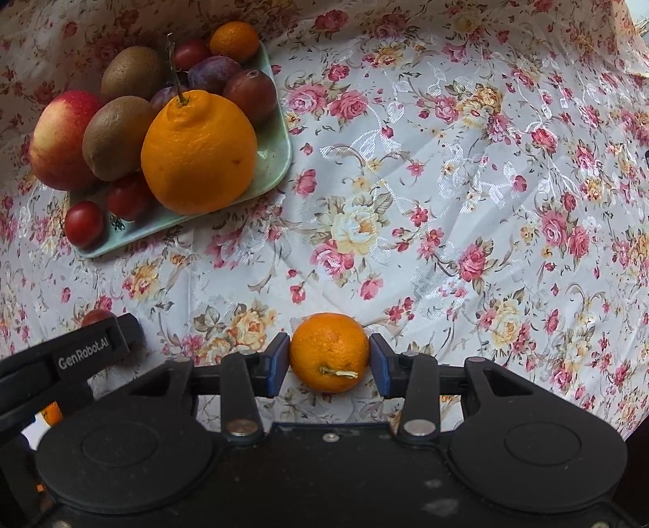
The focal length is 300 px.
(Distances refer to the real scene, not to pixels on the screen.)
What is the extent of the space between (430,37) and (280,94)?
0.446ft

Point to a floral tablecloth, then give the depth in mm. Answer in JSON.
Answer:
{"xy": [466, 203], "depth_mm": 181}

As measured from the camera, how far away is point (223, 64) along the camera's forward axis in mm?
156

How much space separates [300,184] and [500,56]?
0.23 meters

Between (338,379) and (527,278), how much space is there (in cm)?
14.7

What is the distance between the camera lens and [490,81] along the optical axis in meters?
0.19

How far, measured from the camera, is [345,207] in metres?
0.18

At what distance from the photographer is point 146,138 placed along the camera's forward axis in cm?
12.5

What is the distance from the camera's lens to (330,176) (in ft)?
0.59

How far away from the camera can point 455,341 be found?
0.17 metres

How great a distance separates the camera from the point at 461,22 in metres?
0.18

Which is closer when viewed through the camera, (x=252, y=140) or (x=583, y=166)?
(x=252, y=140)

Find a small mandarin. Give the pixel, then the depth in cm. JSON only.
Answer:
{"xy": [329, 351], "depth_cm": 12.2}

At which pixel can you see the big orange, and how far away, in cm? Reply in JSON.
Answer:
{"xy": [199, 150], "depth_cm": 12.1}

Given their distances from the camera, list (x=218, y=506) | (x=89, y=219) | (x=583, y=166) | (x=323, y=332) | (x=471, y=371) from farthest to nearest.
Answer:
(x=583, y=166)
(x=89, y=219)
(x=323, y=332)
(x=471, y=371)
(x=218, y=506)

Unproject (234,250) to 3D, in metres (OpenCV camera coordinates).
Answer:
(-0.060, -0.010, 0.178)

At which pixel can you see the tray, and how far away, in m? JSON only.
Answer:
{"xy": [272, 163], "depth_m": 0.175}

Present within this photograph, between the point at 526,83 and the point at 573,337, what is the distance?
22.1 cm

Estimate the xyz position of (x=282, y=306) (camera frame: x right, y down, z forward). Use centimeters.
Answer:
(-2.9, 2.3, 17.4)

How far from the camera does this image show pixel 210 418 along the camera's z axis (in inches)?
6.50

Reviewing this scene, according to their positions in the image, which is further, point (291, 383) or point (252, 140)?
point (291, 383)
